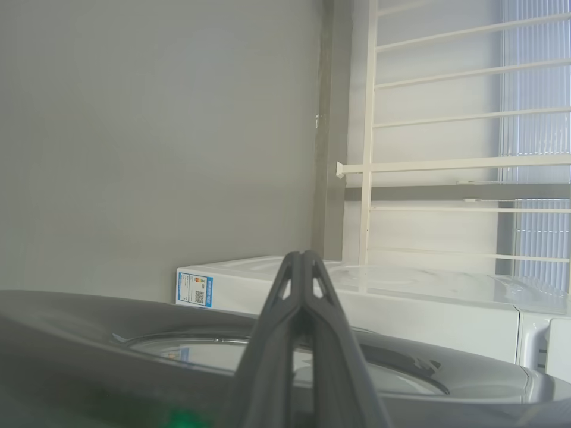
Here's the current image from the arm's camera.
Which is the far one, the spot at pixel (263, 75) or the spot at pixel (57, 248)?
spot at pixel (263, 75)
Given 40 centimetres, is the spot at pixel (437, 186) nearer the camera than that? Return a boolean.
false
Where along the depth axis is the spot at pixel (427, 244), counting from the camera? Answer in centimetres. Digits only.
106.2
